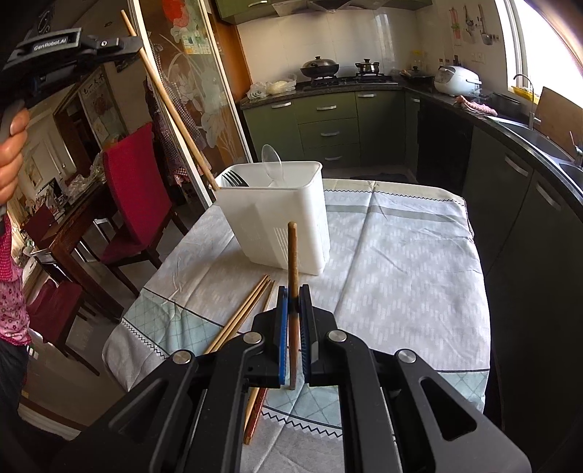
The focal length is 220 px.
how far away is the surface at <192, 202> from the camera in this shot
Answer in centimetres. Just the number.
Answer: 219.1
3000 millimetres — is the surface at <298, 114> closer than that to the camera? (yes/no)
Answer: Yes.
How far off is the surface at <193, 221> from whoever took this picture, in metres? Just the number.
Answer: 1.947
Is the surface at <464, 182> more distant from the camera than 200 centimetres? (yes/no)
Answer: No.
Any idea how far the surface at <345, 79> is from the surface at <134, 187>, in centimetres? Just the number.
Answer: 178.0
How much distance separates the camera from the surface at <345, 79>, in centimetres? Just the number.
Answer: 150.8
